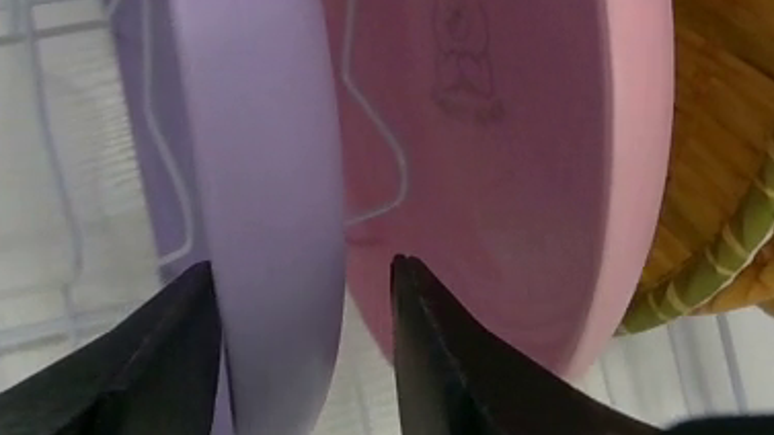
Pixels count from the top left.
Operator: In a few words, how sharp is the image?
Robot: Soft and somewhat blurry.
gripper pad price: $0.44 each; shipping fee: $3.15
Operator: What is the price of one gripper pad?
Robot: Each gripper pad costs $0.44.
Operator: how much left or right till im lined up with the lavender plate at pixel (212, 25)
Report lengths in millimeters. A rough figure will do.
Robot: 11mm to the left
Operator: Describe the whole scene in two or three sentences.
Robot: A purple plate and a pink plate stand on edge in a light-coloured wire rack, with two dark gripper fingers reaching in from the bottom of the view. The purple plate's rim is between the fingers. On the right there is a brown, woven-looking object with a green wrapped edge.
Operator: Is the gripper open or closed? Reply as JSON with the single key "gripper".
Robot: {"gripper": "open"}
